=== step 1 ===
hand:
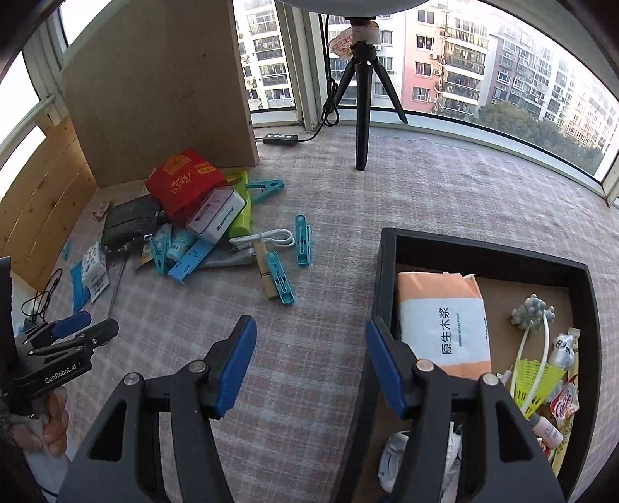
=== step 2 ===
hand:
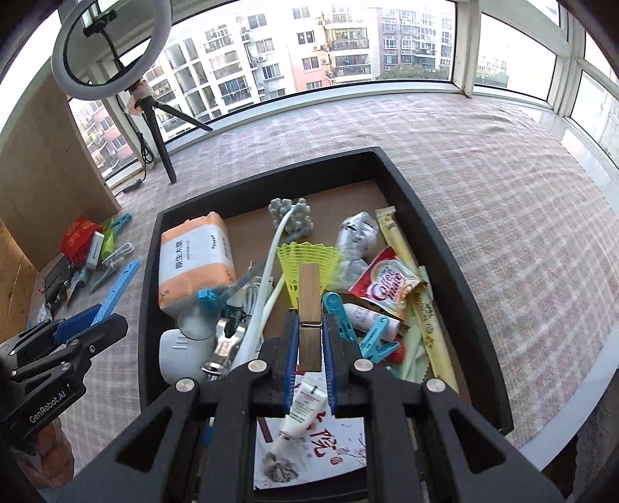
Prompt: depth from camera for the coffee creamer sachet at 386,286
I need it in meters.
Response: 0.211

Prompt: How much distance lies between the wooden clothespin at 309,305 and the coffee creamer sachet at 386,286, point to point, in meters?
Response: 0.111

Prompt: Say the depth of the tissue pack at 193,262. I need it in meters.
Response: 0.223

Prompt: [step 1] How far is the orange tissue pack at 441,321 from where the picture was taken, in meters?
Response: 0.160

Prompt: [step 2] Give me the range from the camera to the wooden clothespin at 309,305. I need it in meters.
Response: 0.125

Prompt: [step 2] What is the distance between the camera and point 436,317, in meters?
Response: 0.190

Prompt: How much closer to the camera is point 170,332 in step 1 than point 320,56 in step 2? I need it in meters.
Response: 0.164

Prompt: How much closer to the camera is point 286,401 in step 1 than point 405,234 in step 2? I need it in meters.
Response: 0.065

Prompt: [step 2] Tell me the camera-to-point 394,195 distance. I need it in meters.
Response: 0.256

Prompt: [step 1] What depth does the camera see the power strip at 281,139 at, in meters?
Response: 0.379

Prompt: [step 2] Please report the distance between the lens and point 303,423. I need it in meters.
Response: 0.139

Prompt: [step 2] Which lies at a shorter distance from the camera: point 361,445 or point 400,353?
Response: point 361,445

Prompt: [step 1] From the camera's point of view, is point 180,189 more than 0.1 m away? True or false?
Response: true

